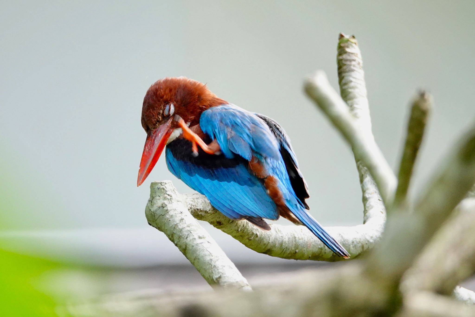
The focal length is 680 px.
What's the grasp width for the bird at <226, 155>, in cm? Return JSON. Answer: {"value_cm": 7.8}
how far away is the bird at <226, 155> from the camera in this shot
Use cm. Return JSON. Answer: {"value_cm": 53.2}
